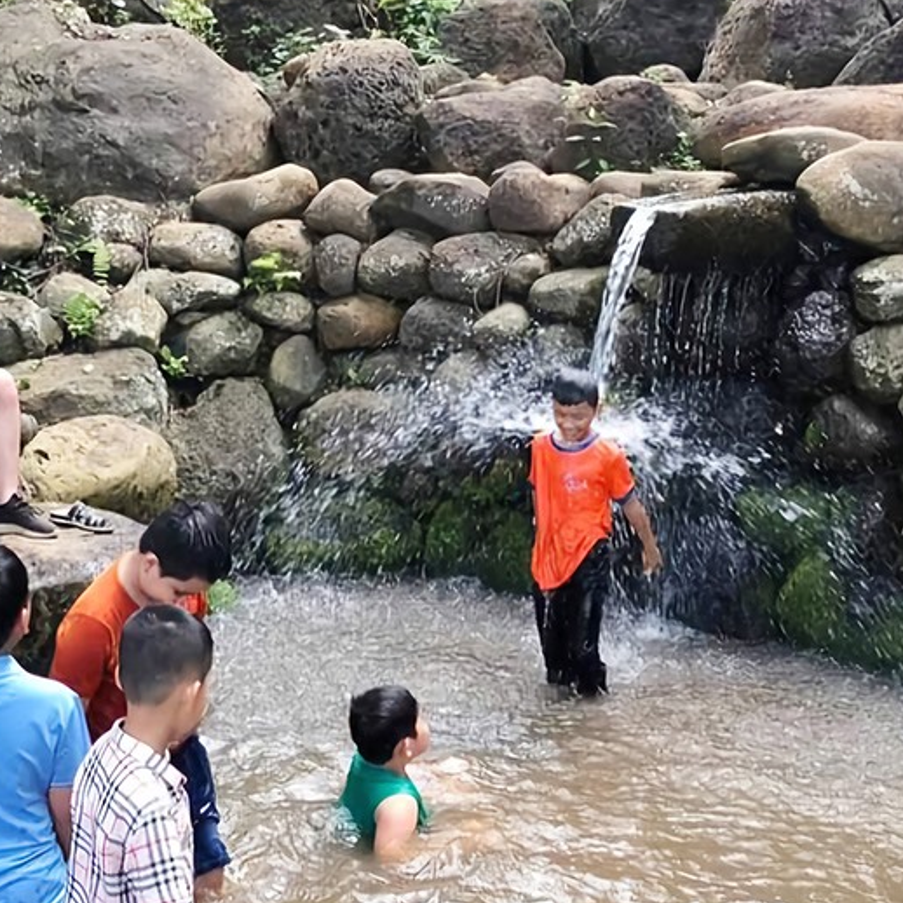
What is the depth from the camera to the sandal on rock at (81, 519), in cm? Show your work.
Opposite edges: (48, 510), (115, 525)
True span across the view ~ 29.8 cm
Span in the image = sqrt((115 - 48)**2 + (525 - 510)**2) = 69 px
Focal length ~ 1370 px
Depth = focal length * true span / span in the image = 1370 * 29.8 / 69 = 591.7 cm
